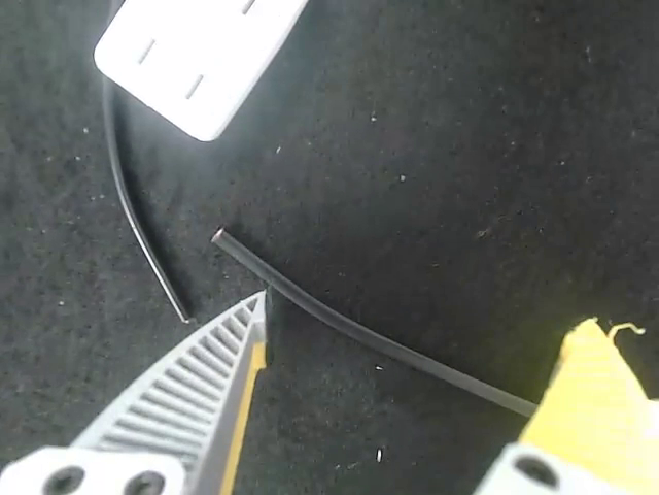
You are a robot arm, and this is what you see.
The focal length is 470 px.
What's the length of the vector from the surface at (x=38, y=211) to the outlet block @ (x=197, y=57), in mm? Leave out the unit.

61

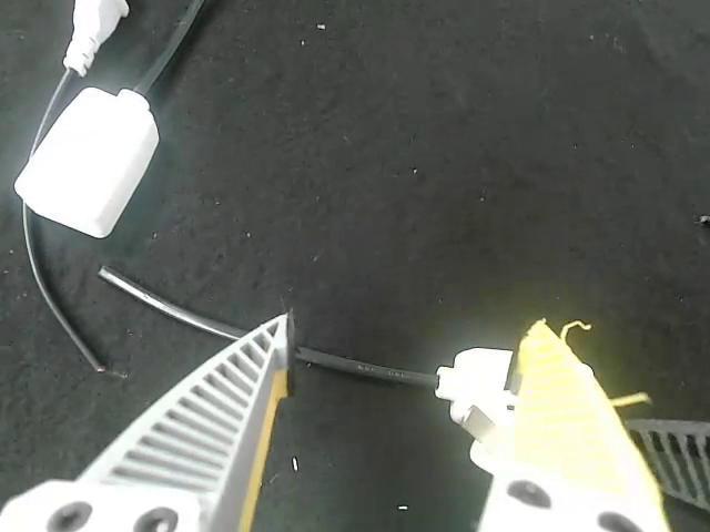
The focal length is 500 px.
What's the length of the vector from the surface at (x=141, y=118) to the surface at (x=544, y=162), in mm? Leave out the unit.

177

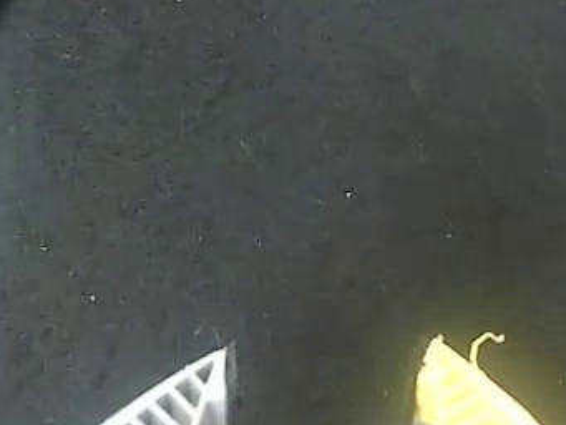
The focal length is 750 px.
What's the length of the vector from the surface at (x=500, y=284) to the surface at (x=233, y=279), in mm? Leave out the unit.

78

